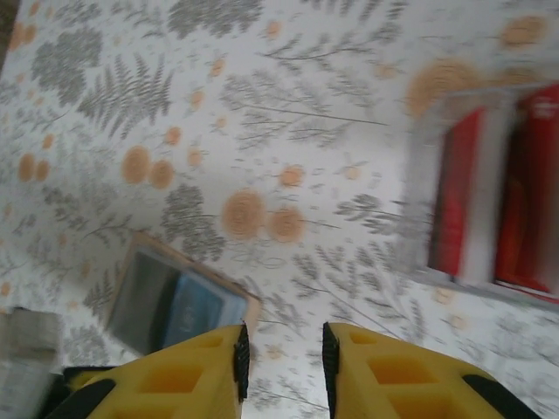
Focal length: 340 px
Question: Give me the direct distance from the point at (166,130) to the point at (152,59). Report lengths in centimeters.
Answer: around 8.7 centimeters

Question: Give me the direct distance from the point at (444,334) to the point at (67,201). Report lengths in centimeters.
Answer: around 41.5 centimeters

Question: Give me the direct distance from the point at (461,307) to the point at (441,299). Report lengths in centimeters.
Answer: around 1.2 centimeters

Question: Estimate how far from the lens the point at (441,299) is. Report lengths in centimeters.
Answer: around 21.2 centimeters

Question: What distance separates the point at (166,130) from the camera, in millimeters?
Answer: around 339 millimeters

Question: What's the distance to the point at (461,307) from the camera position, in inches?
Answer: around 8.1 inches

